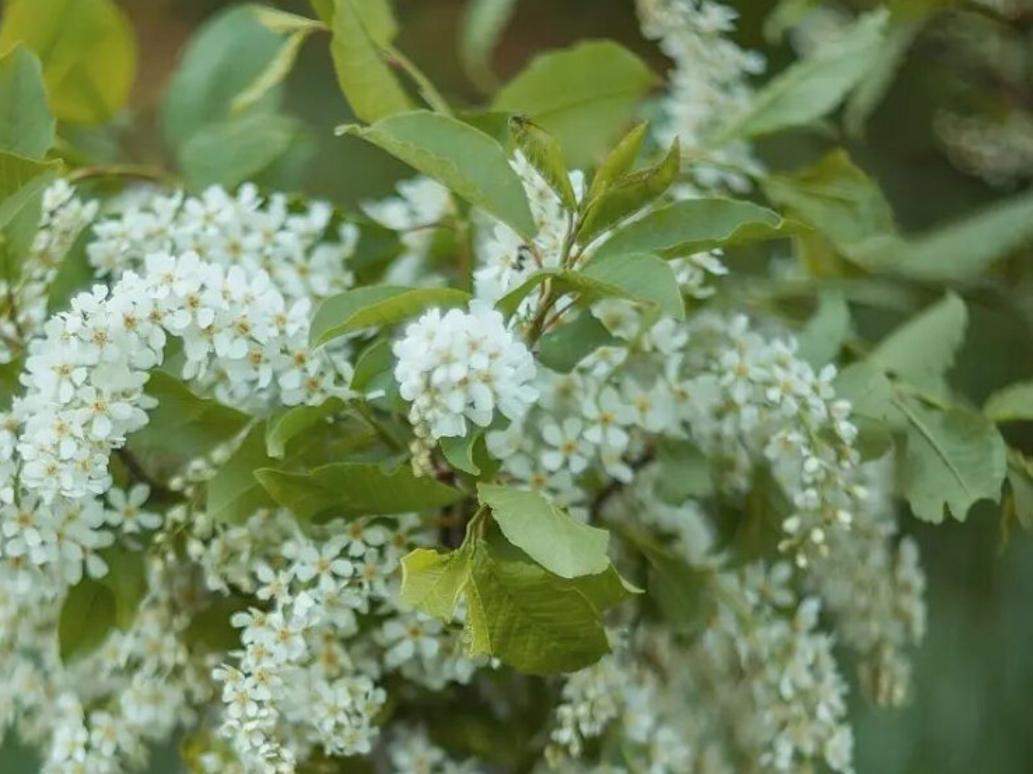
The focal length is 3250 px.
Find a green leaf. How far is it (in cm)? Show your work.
Location: (354, 490)
Edges: (256, 479), (459, 493)
Apparent span = √((459 − 256)² + (493 − 479)²) = 203 px
Physical span ≈ 6.0 cm
Distance = focal length × physical span / apparent span = 3250 × 6.0 / 203 = 96.1 cm
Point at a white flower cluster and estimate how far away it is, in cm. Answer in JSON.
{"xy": [111, 400], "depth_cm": 94.6}
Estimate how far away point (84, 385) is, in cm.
94.1
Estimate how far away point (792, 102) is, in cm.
105.7
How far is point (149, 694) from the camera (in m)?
1.023
